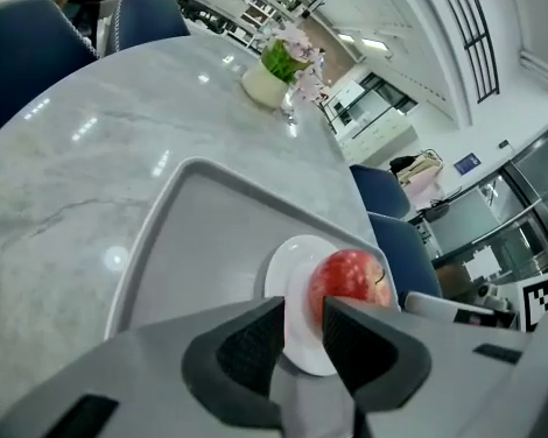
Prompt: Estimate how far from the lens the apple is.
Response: 0.131 m

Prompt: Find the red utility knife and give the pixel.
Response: Can't see any red utility knife

